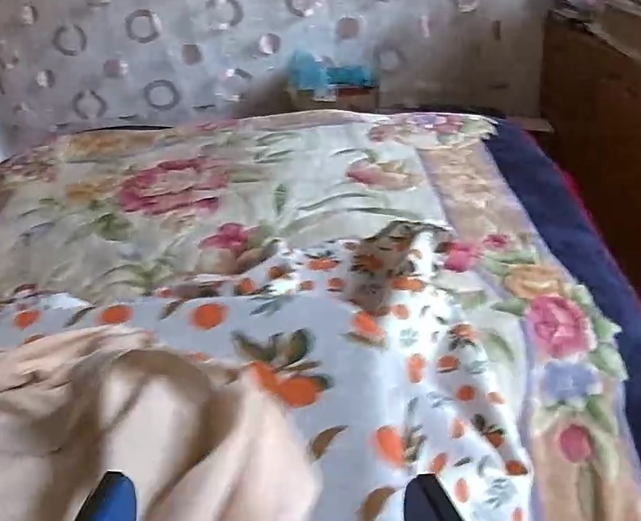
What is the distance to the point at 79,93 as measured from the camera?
181.5 centimetres

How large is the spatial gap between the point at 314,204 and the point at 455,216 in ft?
0.871

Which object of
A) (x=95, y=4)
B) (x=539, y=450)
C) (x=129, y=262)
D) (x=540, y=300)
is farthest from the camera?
(x=95, y=4)

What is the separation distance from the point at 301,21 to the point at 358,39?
22.4 cm

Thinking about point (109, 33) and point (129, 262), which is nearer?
point (129, 262)

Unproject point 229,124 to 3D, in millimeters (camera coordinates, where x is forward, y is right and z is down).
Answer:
(1312, -242, -382)

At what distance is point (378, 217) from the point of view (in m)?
0.894

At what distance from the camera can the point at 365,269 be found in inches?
29.83

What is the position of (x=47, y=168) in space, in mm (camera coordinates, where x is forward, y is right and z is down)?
(1157, -715, -277)

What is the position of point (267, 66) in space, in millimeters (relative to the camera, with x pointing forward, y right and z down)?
(1830, -189, -776)

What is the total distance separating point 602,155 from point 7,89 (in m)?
2.327

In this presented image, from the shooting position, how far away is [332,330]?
31.4 cm

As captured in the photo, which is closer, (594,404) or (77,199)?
(594,404)

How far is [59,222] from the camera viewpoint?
97.0 cm

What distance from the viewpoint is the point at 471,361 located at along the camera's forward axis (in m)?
0.551

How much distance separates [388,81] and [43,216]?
4.533 ft

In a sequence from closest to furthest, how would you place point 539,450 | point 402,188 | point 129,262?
point 539,450
point 129,262
point 402,188

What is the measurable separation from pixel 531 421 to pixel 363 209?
52.0cm

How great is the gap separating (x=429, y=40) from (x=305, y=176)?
3.620ft

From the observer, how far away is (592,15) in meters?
1.366

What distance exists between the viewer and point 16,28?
1.602 m

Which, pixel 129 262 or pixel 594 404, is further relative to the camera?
pixel 129 262

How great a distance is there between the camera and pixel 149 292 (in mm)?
757
